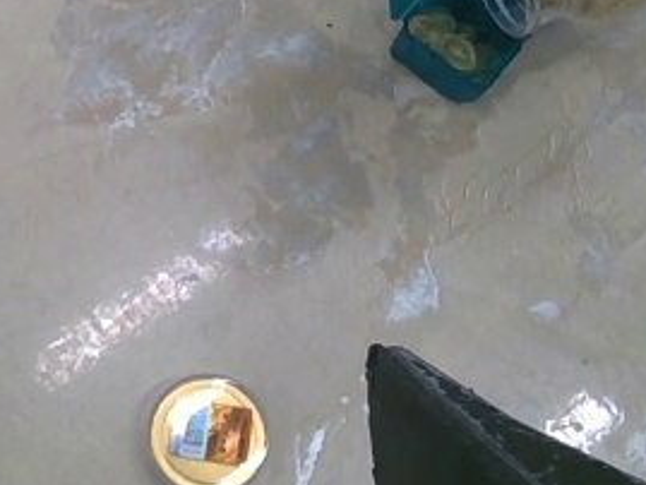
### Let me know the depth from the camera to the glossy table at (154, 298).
0.319 m

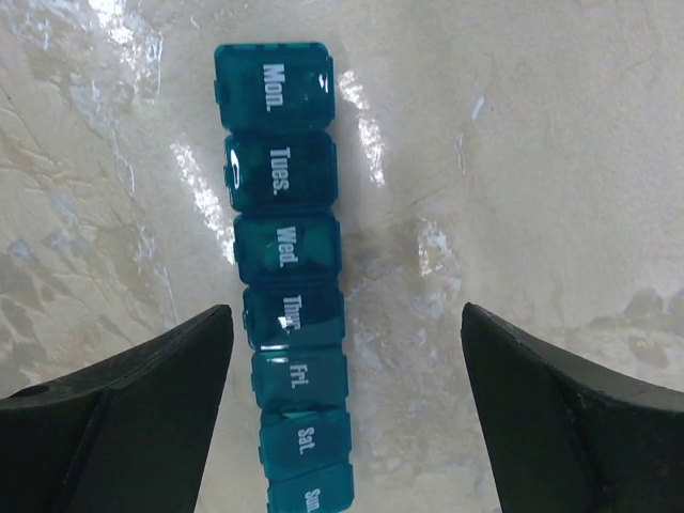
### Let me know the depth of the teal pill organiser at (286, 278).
0.164 m

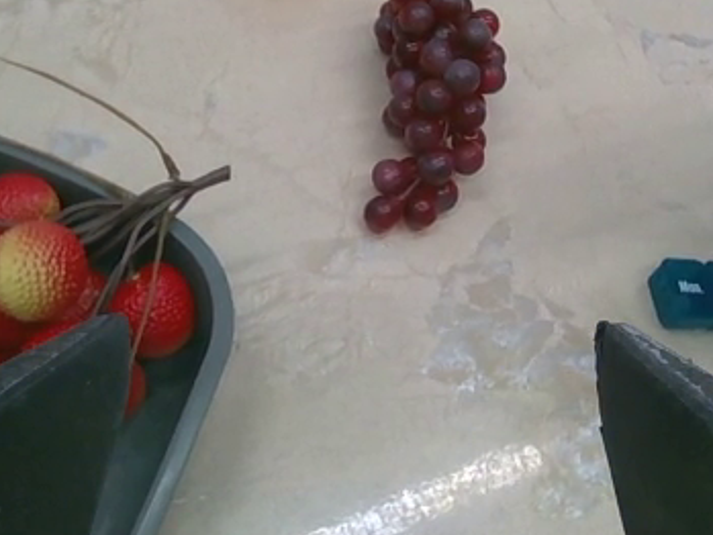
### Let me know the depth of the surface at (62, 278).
0.301 m

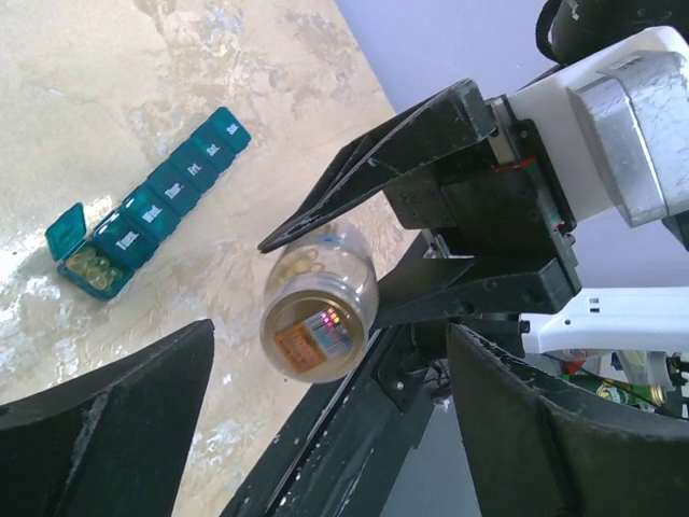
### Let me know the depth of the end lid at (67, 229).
0.253 m

